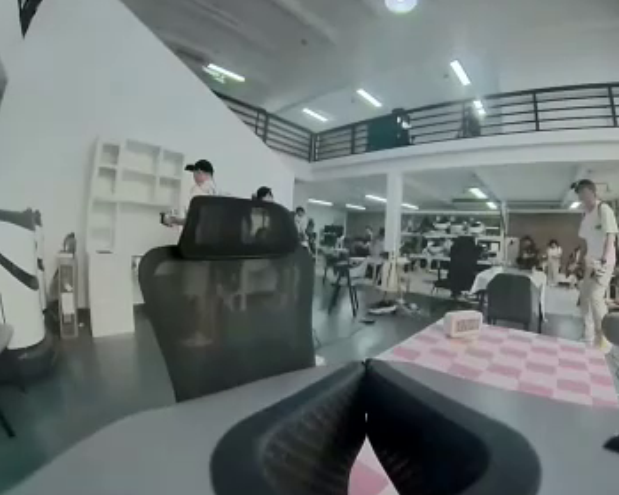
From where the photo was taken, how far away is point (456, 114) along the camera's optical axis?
14.251 feet

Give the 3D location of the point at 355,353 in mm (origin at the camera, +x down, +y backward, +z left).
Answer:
(1054, -2540, -428)

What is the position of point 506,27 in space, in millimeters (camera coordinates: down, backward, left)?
(-4375, -3391, -3708)

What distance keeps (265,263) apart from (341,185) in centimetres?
596.2

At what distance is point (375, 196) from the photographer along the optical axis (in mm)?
6192

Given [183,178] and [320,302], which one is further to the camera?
[320,302]

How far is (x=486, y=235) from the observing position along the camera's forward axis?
13.812 feet

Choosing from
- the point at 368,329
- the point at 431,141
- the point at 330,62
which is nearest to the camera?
the point at 368,329

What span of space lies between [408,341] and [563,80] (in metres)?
5.479

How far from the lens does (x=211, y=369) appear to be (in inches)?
27.28

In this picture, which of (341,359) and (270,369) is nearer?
(270,369)

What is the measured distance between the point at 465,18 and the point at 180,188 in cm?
618.7

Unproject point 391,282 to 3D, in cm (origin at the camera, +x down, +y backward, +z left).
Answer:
(63.9, -455.2, -141.3)

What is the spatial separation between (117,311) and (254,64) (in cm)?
678.4

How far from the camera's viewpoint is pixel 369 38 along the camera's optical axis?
5.052 meters

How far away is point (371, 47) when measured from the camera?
16.912ft

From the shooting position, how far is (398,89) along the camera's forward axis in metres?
5.742

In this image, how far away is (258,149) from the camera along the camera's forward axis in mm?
4009

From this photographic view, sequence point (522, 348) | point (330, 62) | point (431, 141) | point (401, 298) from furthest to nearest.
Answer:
point (330, 62) > point (431, 141) > point (401, 298) > point (522, 348)

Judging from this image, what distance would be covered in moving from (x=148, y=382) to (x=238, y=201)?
73.09 inches

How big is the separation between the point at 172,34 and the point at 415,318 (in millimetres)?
8012

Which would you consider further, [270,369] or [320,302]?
[320,302]

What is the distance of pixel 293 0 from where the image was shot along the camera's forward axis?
442.9 cm
